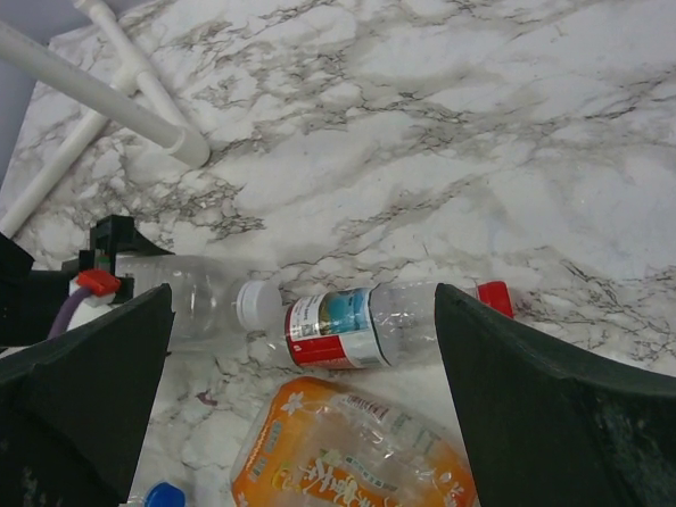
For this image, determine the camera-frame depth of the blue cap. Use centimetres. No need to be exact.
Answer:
37 centimeters
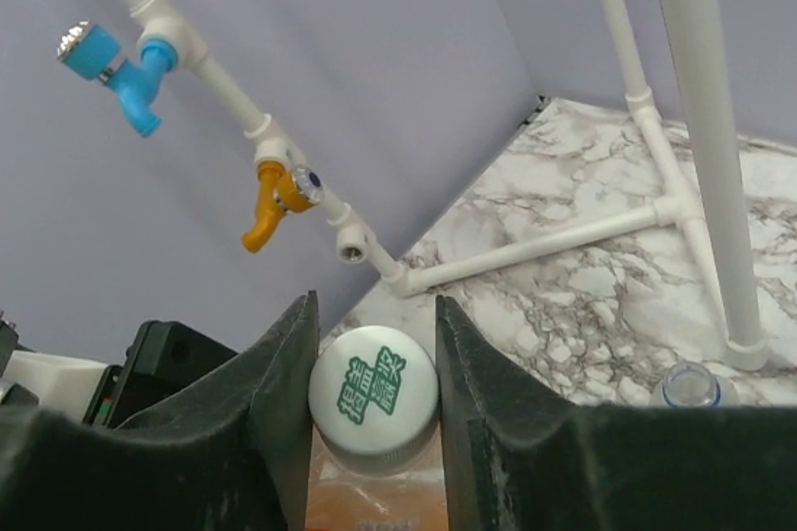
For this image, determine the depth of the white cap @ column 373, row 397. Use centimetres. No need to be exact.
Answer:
12 centimeters
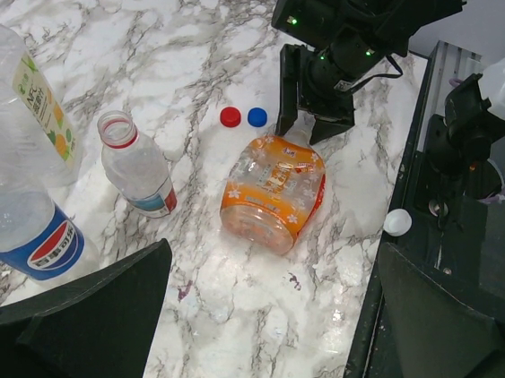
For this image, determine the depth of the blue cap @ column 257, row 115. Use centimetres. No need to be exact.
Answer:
54 centimeters
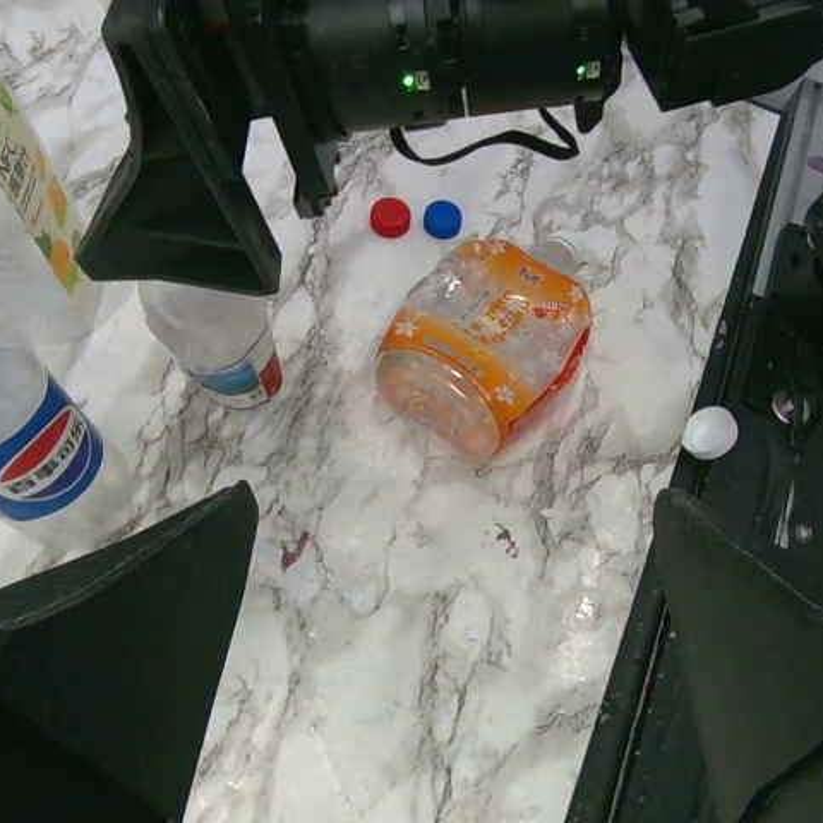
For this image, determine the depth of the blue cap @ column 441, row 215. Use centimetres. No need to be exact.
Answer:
53 centimeters
